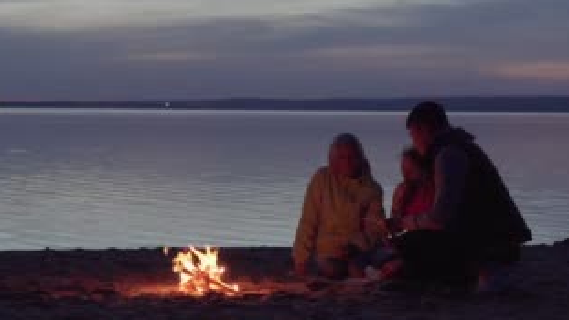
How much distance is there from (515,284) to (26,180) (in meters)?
29.5

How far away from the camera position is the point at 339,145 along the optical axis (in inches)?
418

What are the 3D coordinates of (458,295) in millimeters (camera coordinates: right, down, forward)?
(1485, 1161, 10034)

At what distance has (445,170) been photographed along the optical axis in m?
9.35

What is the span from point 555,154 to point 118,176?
32341mm

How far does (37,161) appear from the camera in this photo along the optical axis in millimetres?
51247

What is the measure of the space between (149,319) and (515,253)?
330 centimetres

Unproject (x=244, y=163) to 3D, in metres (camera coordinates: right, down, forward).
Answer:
(-1.81, 0.17, 51.52)

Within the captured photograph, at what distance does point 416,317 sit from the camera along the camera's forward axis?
29.0 feet

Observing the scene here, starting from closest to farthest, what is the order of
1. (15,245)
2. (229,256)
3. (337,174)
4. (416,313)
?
(416,313)
(337,174)
(229,256)
(15,245)

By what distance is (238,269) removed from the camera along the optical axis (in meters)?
12.6

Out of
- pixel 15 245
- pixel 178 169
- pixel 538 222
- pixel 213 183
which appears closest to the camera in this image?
pixel 15 245

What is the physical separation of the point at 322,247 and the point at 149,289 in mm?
1753

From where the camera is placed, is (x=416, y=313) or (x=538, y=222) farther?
(x=538, y=222)

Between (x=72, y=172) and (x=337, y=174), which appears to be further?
(x=72, y=172)

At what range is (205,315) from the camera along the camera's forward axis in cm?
893

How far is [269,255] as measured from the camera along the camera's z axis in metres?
14.5

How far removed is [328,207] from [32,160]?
43.8m

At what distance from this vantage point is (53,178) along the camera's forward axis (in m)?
39.9

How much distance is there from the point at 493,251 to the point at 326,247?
1.83 metres

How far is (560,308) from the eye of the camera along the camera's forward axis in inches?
379

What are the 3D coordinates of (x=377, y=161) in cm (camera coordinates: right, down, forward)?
(435, 8, 5433)

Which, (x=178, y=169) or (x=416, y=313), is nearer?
(x=416, y=313)
